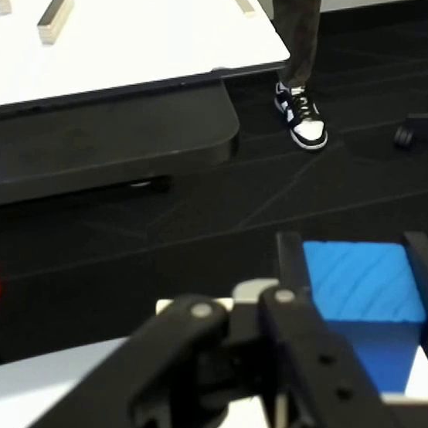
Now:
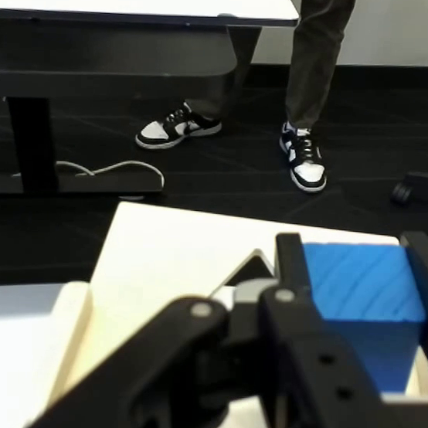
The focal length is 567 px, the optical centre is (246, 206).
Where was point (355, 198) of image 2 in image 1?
[358, 149]
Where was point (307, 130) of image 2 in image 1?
[301, 88]
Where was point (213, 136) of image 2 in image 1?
hidden
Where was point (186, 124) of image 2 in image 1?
hidden
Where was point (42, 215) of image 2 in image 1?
[55, 216]
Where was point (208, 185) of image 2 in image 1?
hidden
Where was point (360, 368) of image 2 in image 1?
on the gripper
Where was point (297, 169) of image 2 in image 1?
[297, 129]
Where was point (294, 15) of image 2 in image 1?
[284, 52]
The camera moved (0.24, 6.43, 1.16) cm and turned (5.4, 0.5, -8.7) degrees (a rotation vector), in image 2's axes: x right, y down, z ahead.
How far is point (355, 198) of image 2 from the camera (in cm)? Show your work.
Same point in image 1: (358, 149)
Lens distortion: small
Corrected for the turn = (358, 149) rotated by (-5.4, -0.5, 8.7) degrees = (356, 220)
Shift in y = 220 - 198 = 22 px
Pixels from centre = 220 - 206 = 14 px
Depth = (focal length * move down - pixels from centre * move ahead) / shift = (567 * 6.43 - 14 * 1.16) / 22 = (3645.81 - 16.24) / 22 = 3629.57 / 22 = 165.0 cm
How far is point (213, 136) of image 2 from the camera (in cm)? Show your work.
Same point in image 1: hidden, so can't triangulate
Depth ≈ 181.8 cm
